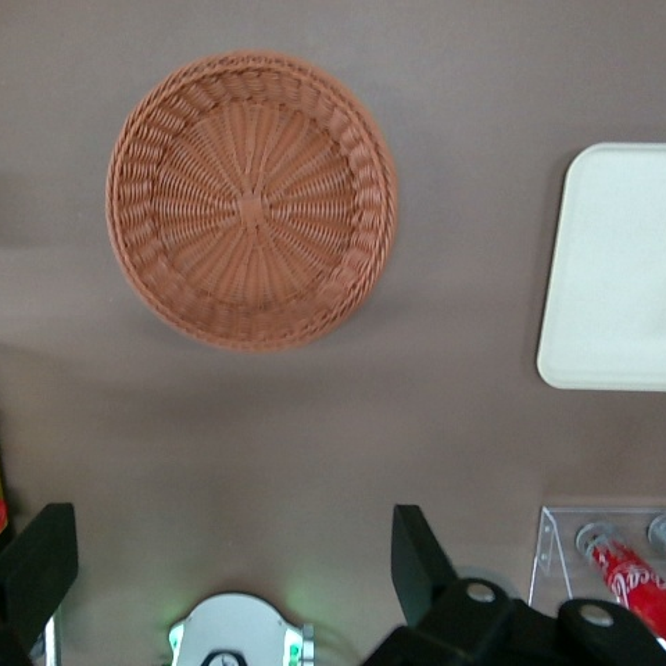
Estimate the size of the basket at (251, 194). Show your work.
Actual span ≈ 29.0 cm
Opposite edges: (251, 52), (251, 350)
Span in the image = 350 - 52 = 298 px
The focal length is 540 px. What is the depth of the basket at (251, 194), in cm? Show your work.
Distance = focal length × actual span / span in the image = 540 × 29.0 / 298 = 52.6 cm
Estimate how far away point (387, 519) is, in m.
0.693
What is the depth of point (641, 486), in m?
0.658
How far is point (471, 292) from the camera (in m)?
0.604
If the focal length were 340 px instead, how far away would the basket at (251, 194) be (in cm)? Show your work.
Distance = focal length × actual span / span in the image = 340 × 29.0 / 298 = 33.1 cm
